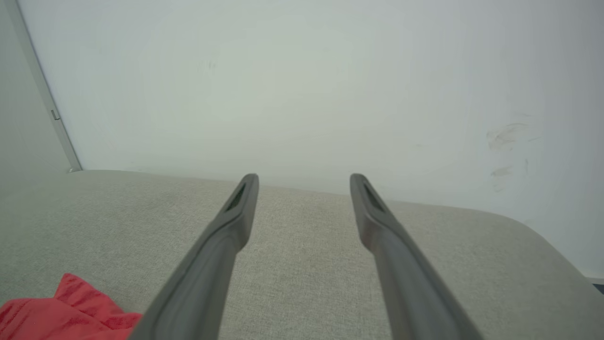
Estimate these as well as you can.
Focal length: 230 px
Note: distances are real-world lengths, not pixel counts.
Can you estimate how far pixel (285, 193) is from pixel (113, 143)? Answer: About 725 millimeters apart.
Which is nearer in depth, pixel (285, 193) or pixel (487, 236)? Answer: Looks like pixel (487, 236).
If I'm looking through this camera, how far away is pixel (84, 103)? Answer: Its depth is about 763 millimeters.
